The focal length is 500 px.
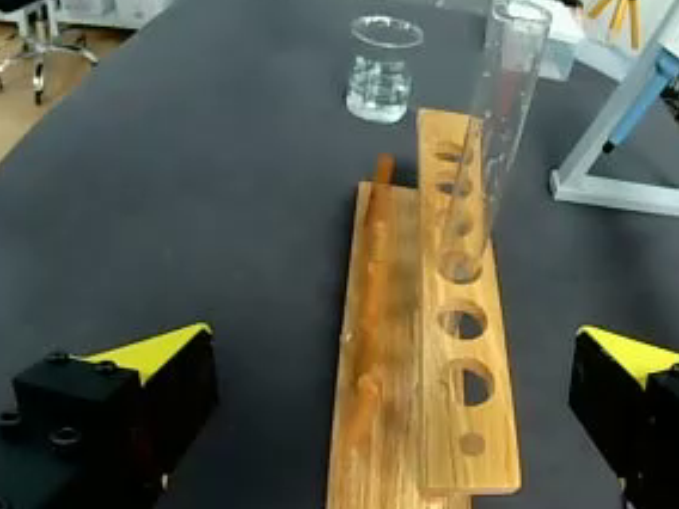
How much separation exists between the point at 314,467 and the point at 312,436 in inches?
0.70

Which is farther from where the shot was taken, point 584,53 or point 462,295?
point 584,53

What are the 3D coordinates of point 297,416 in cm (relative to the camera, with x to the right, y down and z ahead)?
(-2.3, 8.7, 26.1)

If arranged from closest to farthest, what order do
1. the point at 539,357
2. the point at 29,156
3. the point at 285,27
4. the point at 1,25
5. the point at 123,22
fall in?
the point at 539,357, the point at 29,156, the point at 285,27, the point at 123,22, the point at 1,25

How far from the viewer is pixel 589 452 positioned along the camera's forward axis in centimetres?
24.5

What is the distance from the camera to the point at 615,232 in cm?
37.2

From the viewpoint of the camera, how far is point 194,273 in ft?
1.048

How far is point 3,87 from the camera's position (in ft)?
5.825

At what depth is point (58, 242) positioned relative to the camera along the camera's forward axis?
0.321m

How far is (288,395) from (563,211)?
0.874 ft

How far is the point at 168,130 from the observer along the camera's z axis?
1.379 ft

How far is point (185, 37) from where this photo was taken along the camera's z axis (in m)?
0.547

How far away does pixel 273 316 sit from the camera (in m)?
0.304

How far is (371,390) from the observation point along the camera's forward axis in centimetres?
25.7

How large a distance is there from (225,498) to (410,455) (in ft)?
0.305

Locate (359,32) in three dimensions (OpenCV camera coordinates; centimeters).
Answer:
(1.5, -19.4, 41.2)

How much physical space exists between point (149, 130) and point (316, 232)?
0.622ft

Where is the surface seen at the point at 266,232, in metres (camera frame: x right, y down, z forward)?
(-0.051, -0.014, 0.349)

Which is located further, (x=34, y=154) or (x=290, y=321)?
(x=34, y=154)

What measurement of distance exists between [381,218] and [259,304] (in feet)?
0.335

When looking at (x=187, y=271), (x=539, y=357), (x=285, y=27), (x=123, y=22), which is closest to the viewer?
(x=539, y=357)

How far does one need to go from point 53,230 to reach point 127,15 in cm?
205.4

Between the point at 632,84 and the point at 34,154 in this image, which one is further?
the point at 34,154
